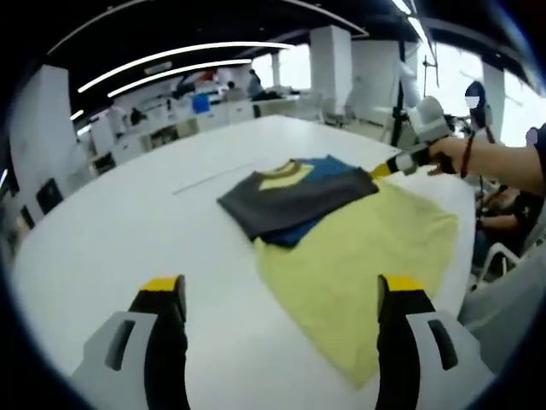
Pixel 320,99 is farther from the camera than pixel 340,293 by 216.4 cm.
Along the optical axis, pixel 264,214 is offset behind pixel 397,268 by 10.1 cm.
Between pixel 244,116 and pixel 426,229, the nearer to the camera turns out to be pixel 426,229.
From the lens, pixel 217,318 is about 16.9 cm away.
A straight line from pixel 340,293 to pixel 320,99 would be 275.2 cm long.
